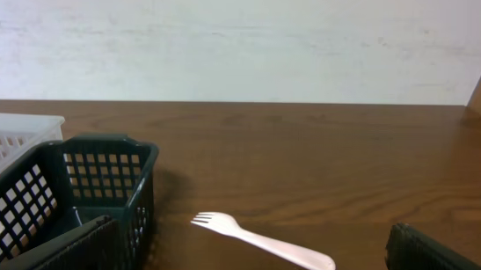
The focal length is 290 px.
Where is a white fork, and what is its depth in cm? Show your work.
Position in the image: (217, 222)
Edge pixels: (197, 213), (334, 269)
Size in pixels = √((334 - 197)² + (269 - 213)²) = 148 px
Physical size ≈ 15.9 cm
Depth = focal length × physical size / size in pixels = 290 × 15.9 / 148 = 31.2 cm
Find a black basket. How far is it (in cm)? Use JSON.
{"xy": [79, 178], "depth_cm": 31.5}
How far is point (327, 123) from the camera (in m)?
0.552
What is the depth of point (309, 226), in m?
0.325
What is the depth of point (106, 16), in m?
0.515
